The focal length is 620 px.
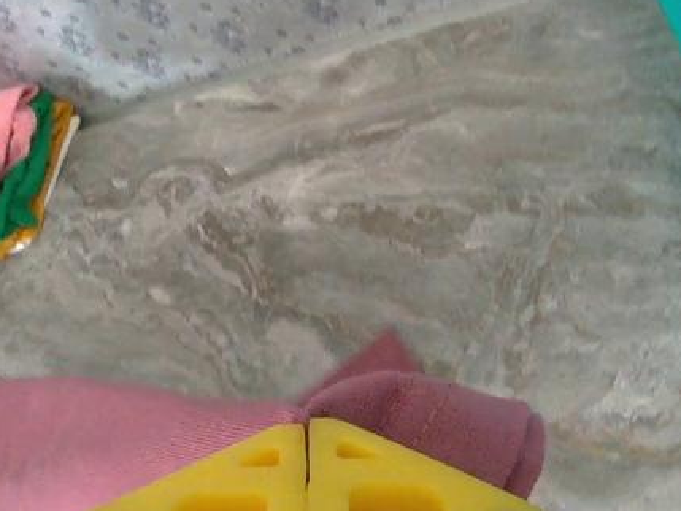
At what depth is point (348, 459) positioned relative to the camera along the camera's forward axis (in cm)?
8.2

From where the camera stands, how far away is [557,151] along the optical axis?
0.484m

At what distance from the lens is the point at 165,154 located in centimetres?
68.6

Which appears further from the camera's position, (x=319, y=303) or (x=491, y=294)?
(x=319, y=303)

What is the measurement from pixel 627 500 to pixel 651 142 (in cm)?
24.5

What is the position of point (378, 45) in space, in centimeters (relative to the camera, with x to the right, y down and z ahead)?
(3.8, -21.2, 61.7)

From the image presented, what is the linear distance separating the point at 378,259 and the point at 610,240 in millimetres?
171

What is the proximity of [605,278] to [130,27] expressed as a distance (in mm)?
548

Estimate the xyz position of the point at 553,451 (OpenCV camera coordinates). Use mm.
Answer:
(131, 121, 398)

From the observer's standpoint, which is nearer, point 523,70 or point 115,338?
point 523,70

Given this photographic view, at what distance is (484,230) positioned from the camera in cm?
48.1

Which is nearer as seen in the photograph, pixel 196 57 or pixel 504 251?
pixel 504 251

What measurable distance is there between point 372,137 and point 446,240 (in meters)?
0.135

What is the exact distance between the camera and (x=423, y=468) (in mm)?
77

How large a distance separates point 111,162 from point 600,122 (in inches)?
20.96

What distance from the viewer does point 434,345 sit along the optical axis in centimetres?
46.0

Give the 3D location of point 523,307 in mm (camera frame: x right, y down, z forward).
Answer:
(127, 35, 444)

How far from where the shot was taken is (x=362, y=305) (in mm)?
498

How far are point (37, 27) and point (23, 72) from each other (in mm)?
93

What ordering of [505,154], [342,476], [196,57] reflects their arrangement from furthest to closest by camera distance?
1. [196,57]
2. [505,154]
3. [342,476]

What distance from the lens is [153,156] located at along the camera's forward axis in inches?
27.36

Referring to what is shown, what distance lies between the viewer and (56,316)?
64.8 cm

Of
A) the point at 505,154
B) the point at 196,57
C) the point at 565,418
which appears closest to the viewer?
the point at 565,418
